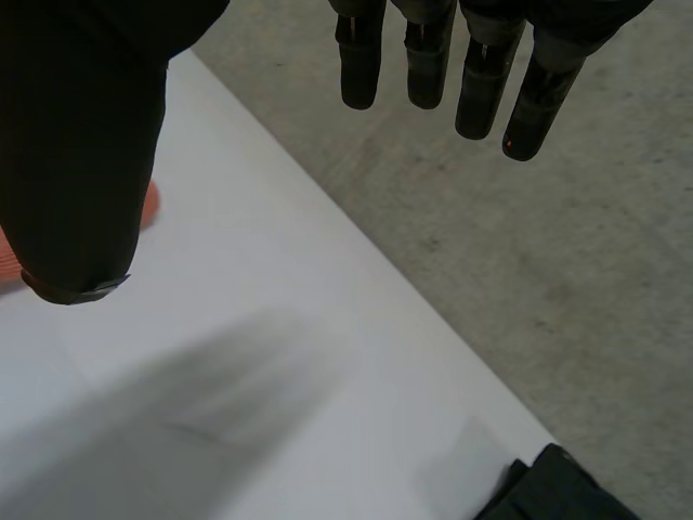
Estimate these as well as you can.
Question: Is it the case that the spot at pixel [368, 141] is closer to the camera than the spot at pixel [133, 440]? True or false?
Answer: false

Question: From the camera's viewpoint, is the spot at pixel [650, 283] closer in than the spot at pixel [38, 402]? True or false?
Answer: false

Question: How far apart are the spot at pixel [38, 402] and the spot at pixel [368, 141] in real space, point to point? Roughly is fine.
Answer: roughly 60 cm

Question: What is the distance between the camera and the spot at pixel [251, 74]? Roughly is fine.
Answer: roughly 79 cm

Question: depth from camera for the spot at pixel [591, 174]
Roughly is fine.
Answer: roughly 59 cm

